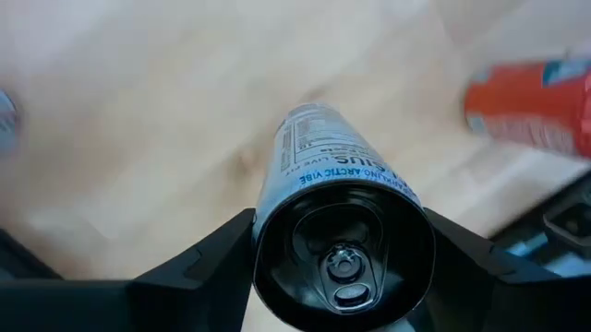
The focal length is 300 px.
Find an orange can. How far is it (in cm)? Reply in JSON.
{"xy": [528, 98], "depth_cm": 20.0}
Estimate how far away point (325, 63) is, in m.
0.250
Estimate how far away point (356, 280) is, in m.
0.080
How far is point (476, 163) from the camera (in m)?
0.291
